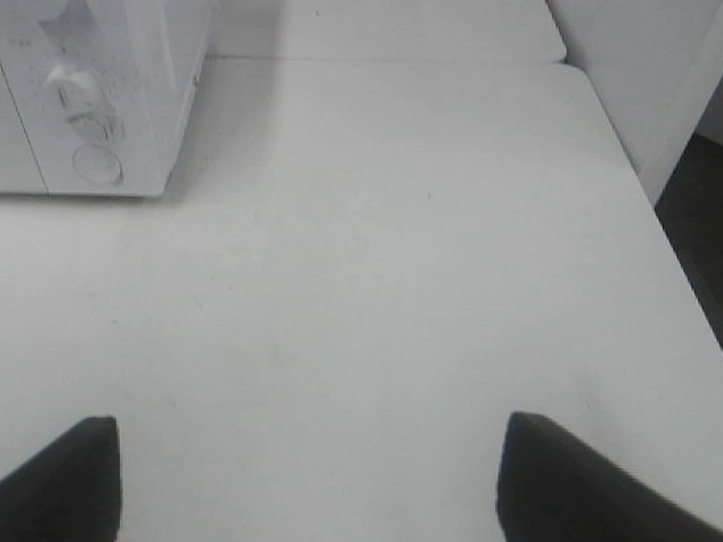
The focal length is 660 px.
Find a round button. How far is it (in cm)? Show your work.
Location: (96, 165)
Endpoints: (73, 164), (120, 164)
Size in pixels = 120 - 73 = 47 px
Physical size ≈ 3.6 cm
Depth = focal length × physical size / size in pixels = 660 × 3.6 / 47 = 50.6 cm
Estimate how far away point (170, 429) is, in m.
0.407
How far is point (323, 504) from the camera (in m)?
0.374
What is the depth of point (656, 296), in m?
0.487
